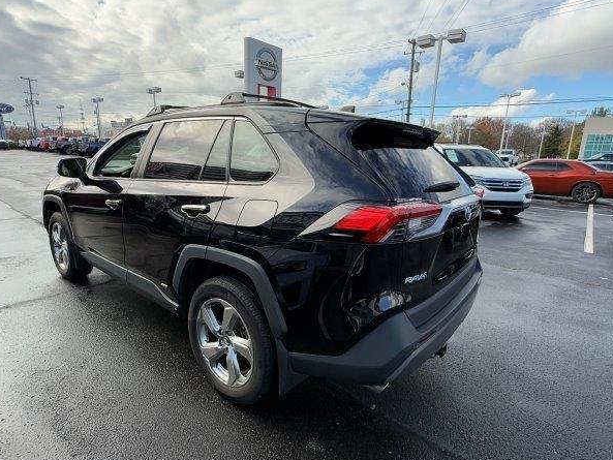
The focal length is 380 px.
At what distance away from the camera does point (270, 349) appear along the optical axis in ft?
7.03

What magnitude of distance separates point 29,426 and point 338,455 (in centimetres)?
180

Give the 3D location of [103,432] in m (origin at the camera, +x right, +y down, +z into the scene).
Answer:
(-1.16, 1.16, 2.20)

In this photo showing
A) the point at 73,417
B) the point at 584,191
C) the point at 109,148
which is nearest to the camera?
the point at 73,417

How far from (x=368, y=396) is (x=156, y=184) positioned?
2.11m

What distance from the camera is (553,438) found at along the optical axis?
7.45 feet

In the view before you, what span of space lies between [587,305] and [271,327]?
3.98 m

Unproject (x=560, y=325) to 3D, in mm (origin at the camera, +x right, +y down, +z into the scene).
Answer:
(2468, 923, 3768)

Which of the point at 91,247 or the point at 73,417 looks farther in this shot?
the point at 91,247

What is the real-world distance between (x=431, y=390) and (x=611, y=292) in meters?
3.53

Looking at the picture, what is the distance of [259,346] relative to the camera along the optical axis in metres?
2.15

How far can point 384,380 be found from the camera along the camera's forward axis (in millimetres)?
1867

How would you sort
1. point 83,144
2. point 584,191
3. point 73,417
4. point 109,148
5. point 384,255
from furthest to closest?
point 83,144
point 584,191
point 109,148
point 73,417
point 384,255

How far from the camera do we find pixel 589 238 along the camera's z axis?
7.82 metres

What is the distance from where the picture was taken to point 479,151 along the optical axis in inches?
414

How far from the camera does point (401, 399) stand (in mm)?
2572

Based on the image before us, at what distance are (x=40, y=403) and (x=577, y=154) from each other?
86.2 meters

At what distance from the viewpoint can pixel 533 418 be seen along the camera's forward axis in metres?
2.45

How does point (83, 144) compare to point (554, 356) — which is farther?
point (83, 144)

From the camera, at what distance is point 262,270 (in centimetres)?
205

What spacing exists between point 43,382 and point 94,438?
2.58 feet

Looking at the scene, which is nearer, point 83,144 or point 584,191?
point 584,191

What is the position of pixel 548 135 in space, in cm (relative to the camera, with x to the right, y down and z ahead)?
(4884, -1903, 7799)
